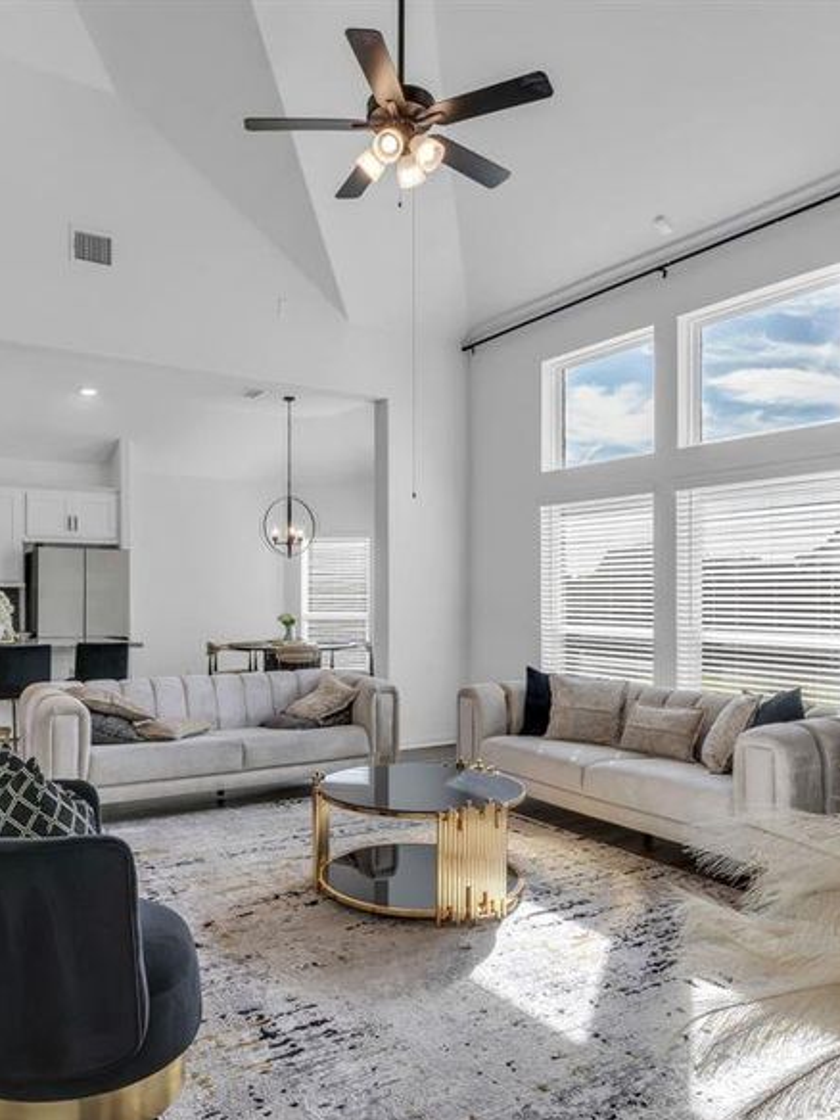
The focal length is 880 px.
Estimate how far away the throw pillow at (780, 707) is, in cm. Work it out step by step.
Endpoints: (748, 722), (806, 710)
Physical span ≈ 28.4 cm
Span in pixels = √((806 − 748)² + (722 − 710)²) = 59 px
Distance from the camera = focal length × physical span ÷ span in pixels = 880 × 28.4 ÷ 59 = 423.6 cm
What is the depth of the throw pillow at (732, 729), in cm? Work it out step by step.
Endpoints: (744, 694), (709, 772)
Physical span ≈ 42.2 cm
Span in pixels = √((744 − 709)² + (772 − 694)²) = 85 px
Distance from the camera = focal length × physical span ÷ span in pixels = 880 × 42.2 ÷ 85 = 436.9 cm
